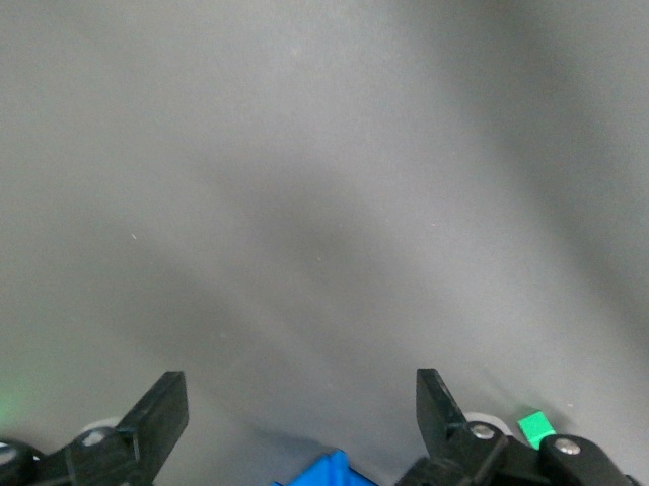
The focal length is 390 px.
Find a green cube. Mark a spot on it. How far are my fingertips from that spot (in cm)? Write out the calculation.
Where the fingertips would meet: at (302, 395), depth ~ 16.4 cm
Green cube: at (534, 426), depth ~ 54.1 cm
Ahead = object depth - fingertip depth = 54.1 - 16.4 = 37.7 cm
Right of the fingertips ~ 29.8 cm
Down from the fingertips ~ 18.7 cm
Straight-line distance = sqrt(ahead**2 + right**2 + down**2) = sqrt(37.7**2 + 29.8**2 + 18.7**2) = 51.6 cm
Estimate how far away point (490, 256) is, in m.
0.460
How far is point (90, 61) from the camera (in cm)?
37.6
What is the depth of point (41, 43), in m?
0.370
